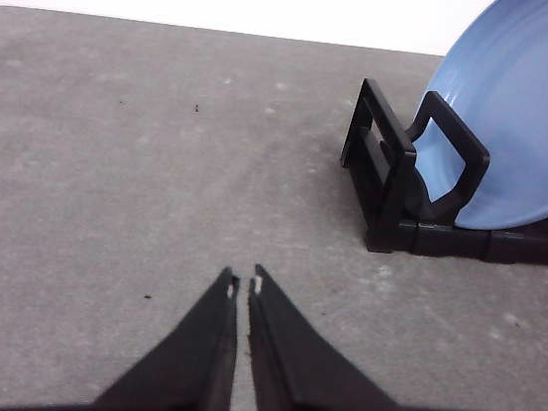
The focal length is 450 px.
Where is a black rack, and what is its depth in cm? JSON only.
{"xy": [405, 222], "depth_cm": 30.9}
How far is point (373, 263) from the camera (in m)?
0.30
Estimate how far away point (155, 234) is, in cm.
30.0
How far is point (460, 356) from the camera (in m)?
0.25
